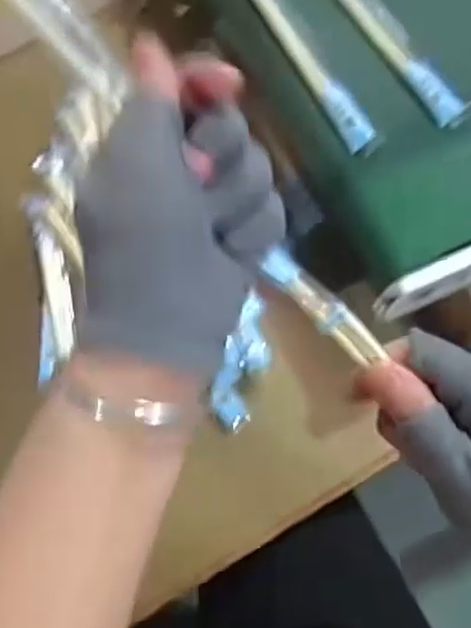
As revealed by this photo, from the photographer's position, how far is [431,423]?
11.11 inches

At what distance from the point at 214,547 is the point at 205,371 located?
269 mm

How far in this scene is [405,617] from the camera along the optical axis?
0.516 meters

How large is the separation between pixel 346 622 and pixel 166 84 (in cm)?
42.4

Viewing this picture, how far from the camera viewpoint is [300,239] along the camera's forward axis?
21.80 inches

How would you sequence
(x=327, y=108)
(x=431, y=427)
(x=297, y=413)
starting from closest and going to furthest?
(x=431, y=427), (x=327, y=108), (x=297, y=413)

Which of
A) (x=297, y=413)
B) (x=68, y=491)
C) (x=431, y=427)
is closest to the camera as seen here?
(x=68, y=491)

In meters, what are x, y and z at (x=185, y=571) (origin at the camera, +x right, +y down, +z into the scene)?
(-0.035, 0.184, 0.473)

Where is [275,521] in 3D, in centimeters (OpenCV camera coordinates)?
(3.0, 15.5, 49.1)

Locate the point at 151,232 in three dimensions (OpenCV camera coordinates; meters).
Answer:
(-0.029, -0.028, 0.234)

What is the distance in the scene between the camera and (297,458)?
1.657ft

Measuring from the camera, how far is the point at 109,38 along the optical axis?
63.2 centimetres

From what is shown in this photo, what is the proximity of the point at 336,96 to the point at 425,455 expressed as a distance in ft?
0.907

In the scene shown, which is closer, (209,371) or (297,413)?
(209,371)

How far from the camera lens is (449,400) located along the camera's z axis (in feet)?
0.940

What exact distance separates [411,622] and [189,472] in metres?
0.217

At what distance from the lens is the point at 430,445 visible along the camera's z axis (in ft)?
0.923

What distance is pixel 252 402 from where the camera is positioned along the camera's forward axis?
1.659 ft

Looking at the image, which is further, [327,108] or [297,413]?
[297,413]

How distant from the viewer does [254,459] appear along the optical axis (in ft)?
1.651

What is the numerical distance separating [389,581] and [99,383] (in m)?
0.383

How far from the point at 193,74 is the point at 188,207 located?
60mm

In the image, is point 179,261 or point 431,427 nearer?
point 179,261
